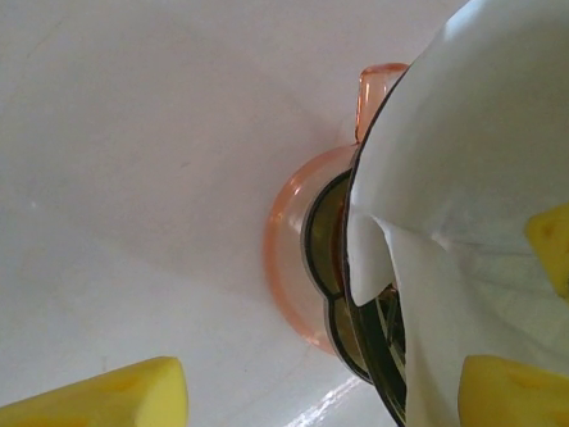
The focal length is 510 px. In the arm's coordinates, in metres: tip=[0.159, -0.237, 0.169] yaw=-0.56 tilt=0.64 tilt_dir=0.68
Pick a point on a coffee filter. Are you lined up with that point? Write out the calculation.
Coffee filter: pixel (519, 118)
Going straight down, the gripper lands at: (246, 315)
Error right in the image ≈ 0.055 m
Error up in the image ≈ 0.058 m
Image right, in the arm's axes = (cos(yaw), sin(yaw)) = (cos(-0.56), sin(-0.56)) = (0.847, -0.531)
Image up, in the arm's axes = (-sin(yaw), cos(yaw)) = (0.531, 0.847)
Move = error right × image right + error up × image up = 0.055 × (0.847, -0.531) + 0.058 × (0.531, 0.847) = (0.077, 0.020) m
Target = tip + move = (0.159, -0.237) + (0.077, 0.020) = (0.236, -0.217) m
Length of the move = √(0.077² + 0.020²) = 0.080 m
Lined up (within 0.02 m)? 0.080 ≥ 0.02, so no
